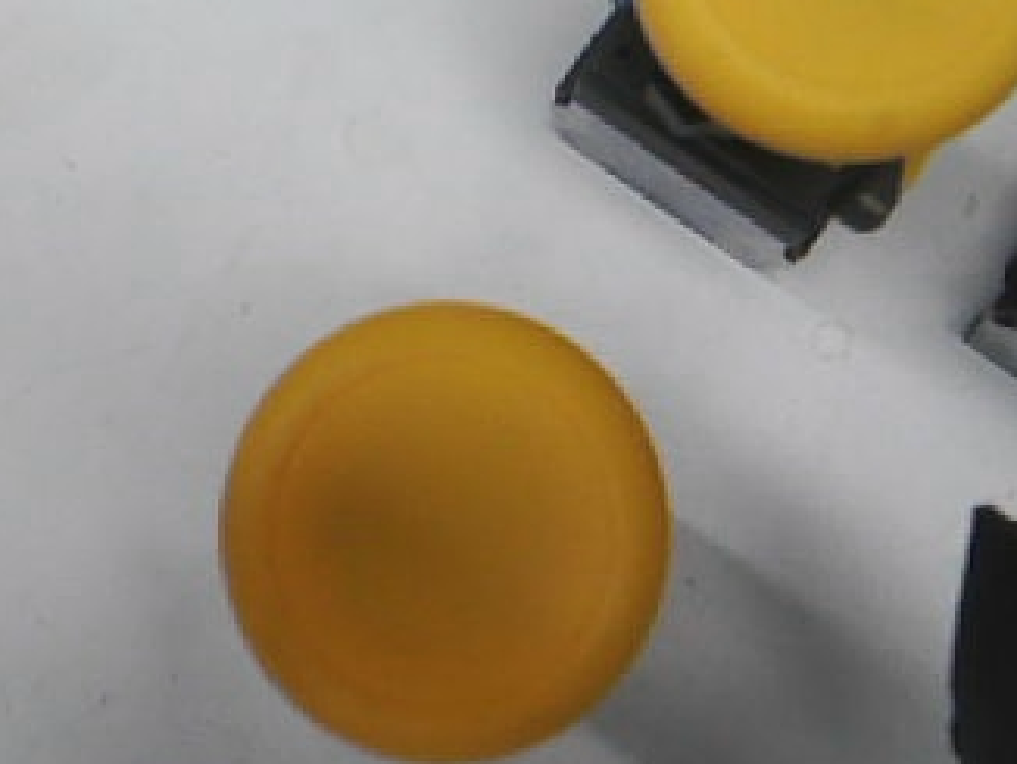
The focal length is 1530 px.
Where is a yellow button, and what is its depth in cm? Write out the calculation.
Position in the image: (447, 534)
Edge pixels: (446, 304), (446, 759)
Span in the image = 759 - 304 = 455 px
Actual span ≈ 3.8 cm
Depth = focal length × actual span / span in the image = 1530 × 3.8 / 455 = 12.8 cm
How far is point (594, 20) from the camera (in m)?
0.21
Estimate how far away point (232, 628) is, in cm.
20.1
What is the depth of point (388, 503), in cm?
12.9
